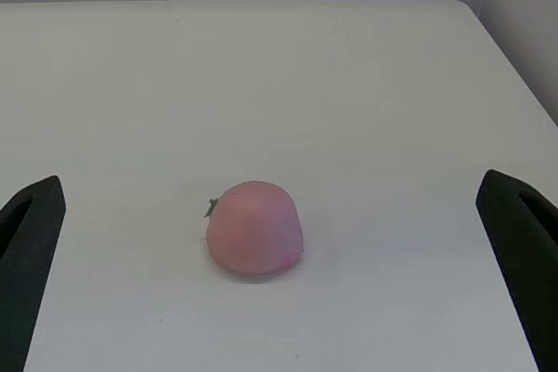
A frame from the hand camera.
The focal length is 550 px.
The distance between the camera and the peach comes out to 299 mm.
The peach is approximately 55 mm in width.
